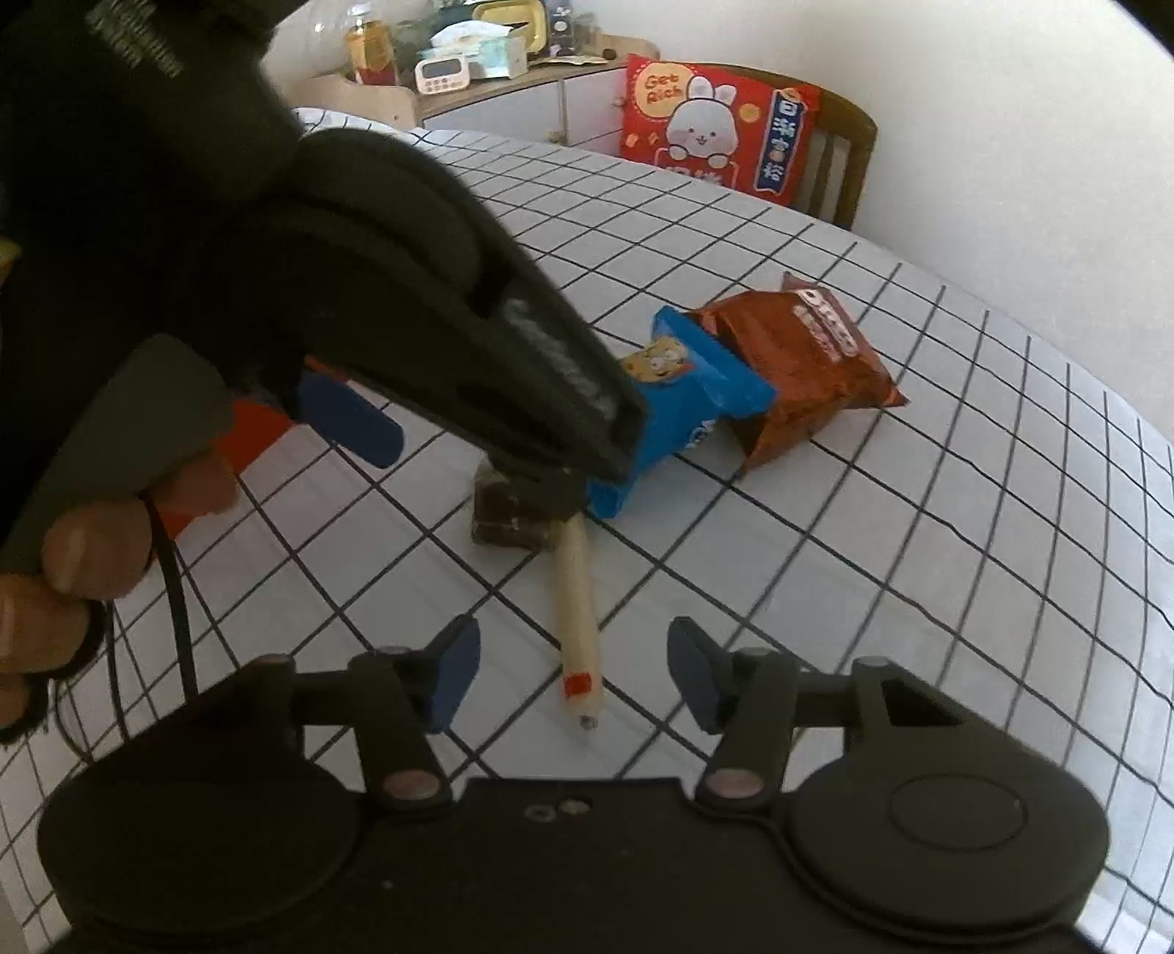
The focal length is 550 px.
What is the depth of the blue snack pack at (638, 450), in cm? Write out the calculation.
Real span ≈ 8.0 cm
Endpoints: (591, 508), (724, 346)
Span in the image = √((724 − 591)² + (508 − 346)²) = 210 px
Depth = focal length × real span / span in the image = 550 × 8.0 / 210 = 21.0 cm
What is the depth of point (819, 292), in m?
0.210
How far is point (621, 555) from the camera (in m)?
0.200
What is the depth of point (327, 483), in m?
0.227
